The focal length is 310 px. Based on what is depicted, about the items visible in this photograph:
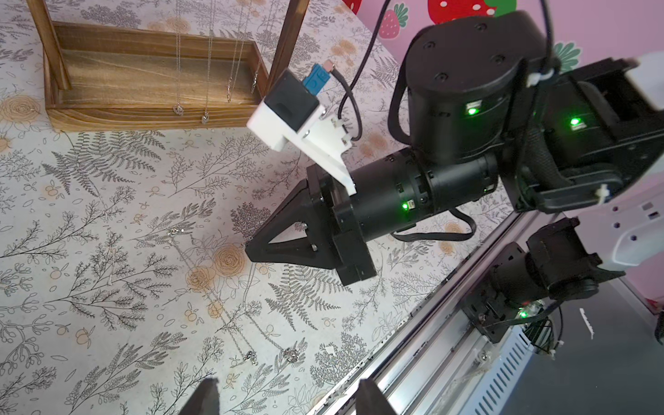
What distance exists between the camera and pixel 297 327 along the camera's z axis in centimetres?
35.0

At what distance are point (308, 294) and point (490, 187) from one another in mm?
231

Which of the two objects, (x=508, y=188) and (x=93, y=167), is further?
(x=93, y=167)

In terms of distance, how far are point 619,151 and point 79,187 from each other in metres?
0.472

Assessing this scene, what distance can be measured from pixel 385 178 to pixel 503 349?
35.8 cm

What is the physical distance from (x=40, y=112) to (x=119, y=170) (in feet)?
0.404

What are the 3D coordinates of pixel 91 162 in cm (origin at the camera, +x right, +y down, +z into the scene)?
(-29.3, -5.2, 34.1)

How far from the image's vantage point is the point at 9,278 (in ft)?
0.844

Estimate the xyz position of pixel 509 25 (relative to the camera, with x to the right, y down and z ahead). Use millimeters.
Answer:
(95, -92, 183)

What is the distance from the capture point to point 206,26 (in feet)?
1.771

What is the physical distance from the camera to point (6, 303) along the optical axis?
9.76 inches

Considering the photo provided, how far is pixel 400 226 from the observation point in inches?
9.55

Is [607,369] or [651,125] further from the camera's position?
[607,369]

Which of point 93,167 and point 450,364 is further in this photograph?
point 450,364

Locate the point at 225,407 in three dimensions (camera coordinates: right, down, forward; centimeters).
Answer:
(-10.5, 18.4, 28.5)

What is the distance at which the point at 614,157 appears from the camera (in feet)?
0.675

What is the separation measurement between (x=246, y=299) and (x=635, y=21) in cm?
72.0

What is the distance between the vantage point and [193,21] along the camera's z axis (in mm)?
534

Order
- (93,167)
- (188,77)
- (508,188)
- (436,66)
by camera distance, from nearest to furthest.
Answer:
(436,66) < (508,188) < (93,167) < (188,77)

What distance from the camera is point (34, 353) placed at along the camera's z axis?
24.1cm

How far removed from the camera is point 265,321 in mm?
339

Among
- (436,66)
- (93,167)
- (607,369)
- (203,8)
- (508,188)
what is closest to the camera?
(436,66)

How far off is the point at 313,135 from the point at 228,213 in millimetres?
212
